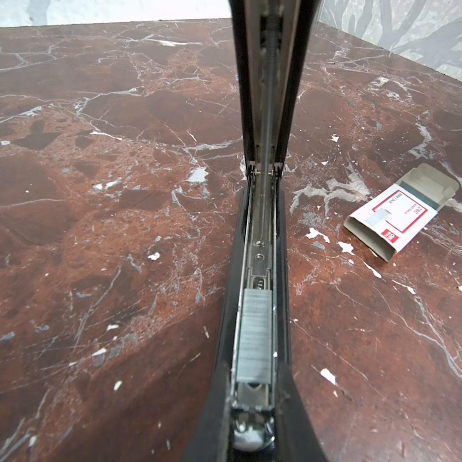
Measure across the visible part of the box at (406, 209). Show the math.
True span ≈ 3.9 cm
Edge pixels: (386, 189), (423, 226)
Span in the image = √((423 - 386)² + (226 - 189)²) = 52 px
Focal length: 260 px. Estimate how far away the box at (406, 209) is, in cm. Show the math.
Depth = focal length × true span / span in the image = 260 × 3.9 / 52 = 19.5 cm
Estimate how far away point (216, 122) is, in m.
0.265
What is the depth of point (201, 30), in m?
0.452
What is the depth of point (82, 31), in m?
0.368
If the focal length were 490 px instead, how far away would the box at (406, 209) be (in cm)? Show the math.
Depth = focal length × true span / span in the image = 490 × 3.9 / 52 = 36.8 cm
